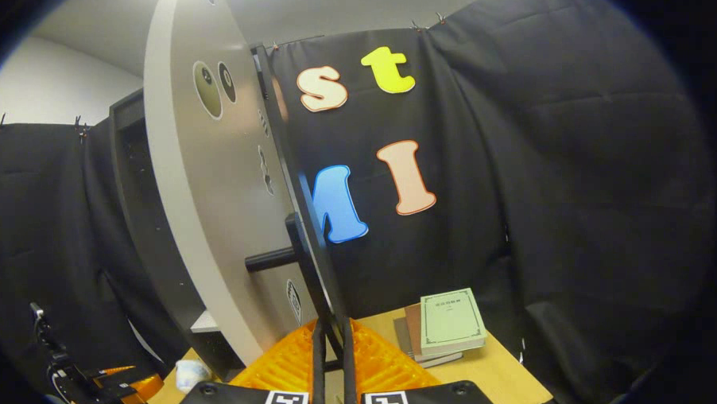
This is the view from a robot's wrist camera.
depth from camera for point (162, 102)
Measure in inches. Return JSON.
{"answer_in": 2.7}
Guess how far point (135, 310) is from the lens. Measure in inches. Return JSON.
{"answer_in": 25.6}
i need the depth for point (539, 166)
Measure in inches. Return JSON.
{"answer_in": 28.2}
